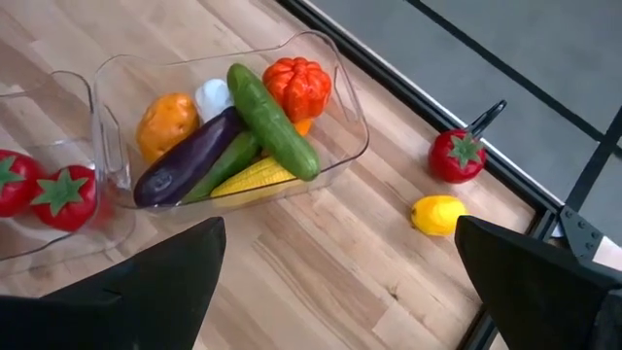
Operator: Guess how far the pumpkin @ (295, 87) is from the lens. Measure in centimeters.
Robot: 35.5 cm
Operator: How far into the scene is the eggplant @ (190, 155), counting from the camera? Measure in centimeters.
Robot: 32.1 cm
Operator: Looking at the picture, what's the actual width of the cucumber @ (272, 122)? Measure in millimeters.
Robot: 38 mm
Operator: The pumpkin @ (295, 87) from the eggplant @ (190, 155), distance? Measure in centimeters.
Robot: 13.6 cm
